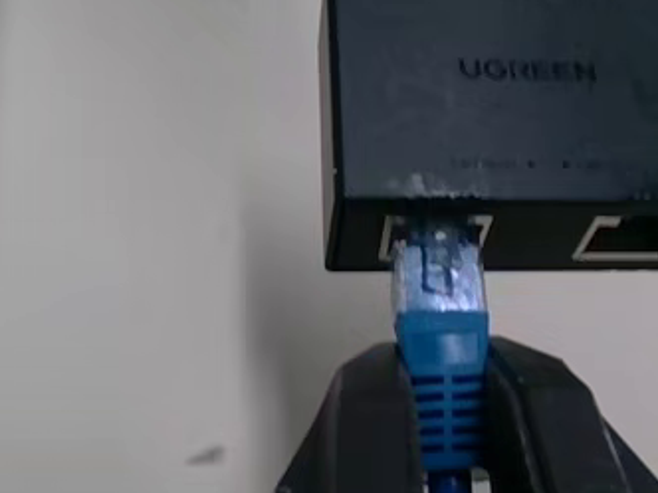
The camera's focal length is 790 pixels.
Let me know the depth of point (500, 226). A rough figure will do. ~0.10 m
What's the camera depth reading for point (544, 28)? A rough figure will do. ~0.11 m
At what distance from the camera does point (500, 486) appear? A rough figure will do. ~0.08 m
I want the one farther from the camera, point (567, 234) or point (68, 0). point (68, 0)
how far apart point (454, 151) and point (567, 234)
A rough figure will do. ~0.02 m
Looking at this photo, what's the depth of point (454, 151)? A rough figure will do. ~0.10 m
